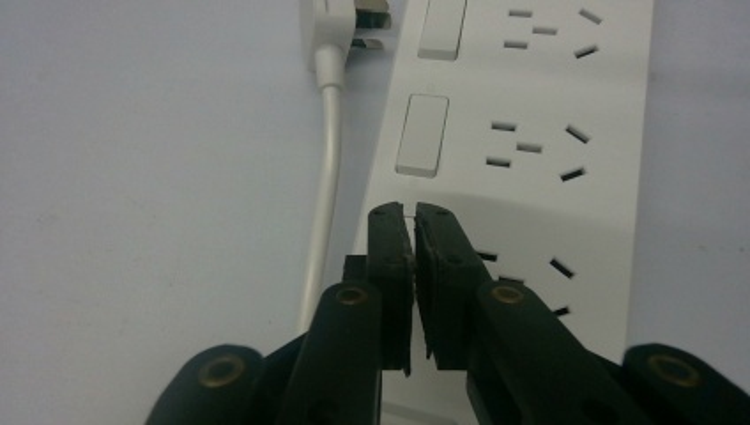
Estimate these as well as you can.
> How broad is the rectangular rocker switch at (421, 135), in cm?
around 1.4cm
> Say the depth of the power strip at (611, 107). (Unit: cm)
around 12.4cm
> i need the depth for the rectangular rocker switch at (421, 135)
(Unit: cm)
around 13.2cm
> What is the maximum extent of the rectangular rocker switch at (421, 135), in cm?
around 2.9cm
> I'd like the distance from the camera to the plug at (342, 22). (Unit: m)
around 0.143m
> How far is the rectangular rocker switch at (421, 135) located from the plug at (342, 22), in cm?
around 5.4cm
